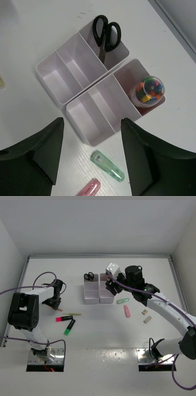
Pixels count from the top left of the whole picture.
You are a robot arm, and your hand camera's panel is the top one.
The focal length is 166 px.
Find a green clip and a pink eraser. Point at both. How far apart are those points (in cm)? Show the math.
Green clip: pixel (107, 166), depth ≈ 35.5 cm
Pink eraser: pixel (88, 188), depth ≈ 34.2 cm
Gap in the image plane ≈ 5.8 cm
Depth gap = 35.5 - 34.2 = 1.3 cm
Distance = sqrt(gap in the image plane^2 + depth gap^2) = sqrt(5.8^2 + 1.3^2) = 5.9 cm
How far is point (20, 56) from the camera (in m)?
0.387
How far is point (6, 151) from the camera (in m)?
0.077
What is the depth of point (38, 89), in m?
0.377
